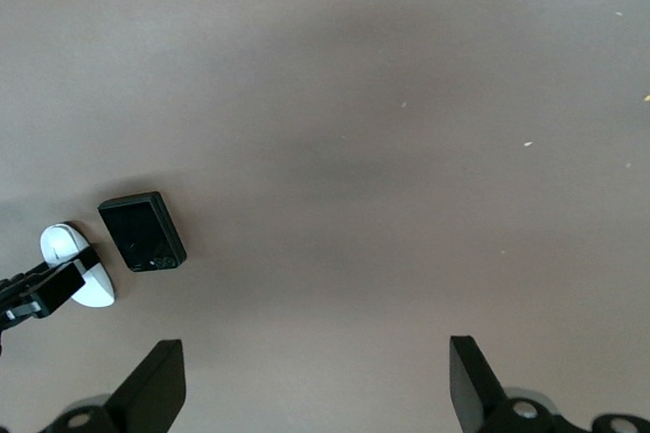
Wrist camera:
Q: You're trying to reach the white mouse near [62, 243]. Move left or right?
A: left
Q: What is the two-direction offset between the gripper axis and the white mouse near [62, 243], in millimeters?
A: 299 mm left and 46 mm down
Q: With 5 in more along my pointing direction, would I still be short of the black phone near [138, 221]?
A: yes
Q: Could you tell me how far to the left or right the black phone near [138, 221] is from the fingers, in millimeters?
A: 199 mm left
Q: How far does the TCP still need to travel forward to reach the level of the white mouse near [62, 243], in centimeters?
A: 32.9 cm
